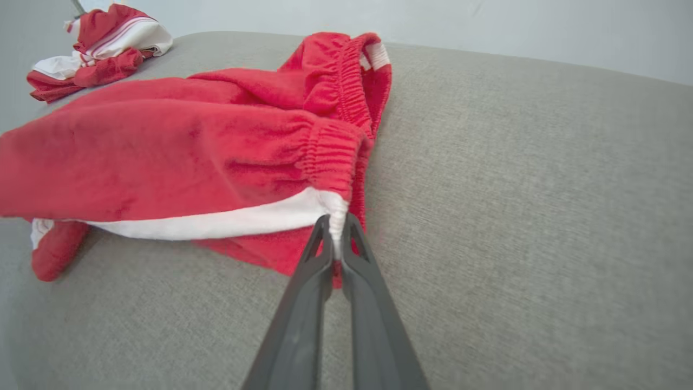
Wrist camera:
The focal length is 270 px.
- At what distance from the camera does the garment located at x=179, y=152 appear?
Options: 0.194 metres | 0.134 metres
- 0.134 metres
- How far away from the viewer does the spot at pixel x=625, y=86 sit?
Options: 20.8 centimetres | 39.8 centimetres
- 20.8 centimetres
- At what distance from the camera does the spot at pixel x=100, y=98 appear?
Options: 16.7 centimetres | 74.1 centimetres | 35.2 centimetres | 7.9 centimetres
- 16.7 centimetres
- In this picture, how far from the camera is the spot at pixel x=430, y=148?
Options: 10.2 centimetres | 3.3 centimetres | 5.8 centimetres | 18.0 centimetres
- 18.0 centimetres
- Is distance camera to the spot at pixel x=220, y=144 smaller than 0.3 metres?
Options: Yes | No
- Yes
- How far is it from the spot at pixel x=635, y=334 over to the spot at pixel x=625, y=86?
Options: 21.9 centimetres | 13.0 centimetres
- 21.9 centimetres
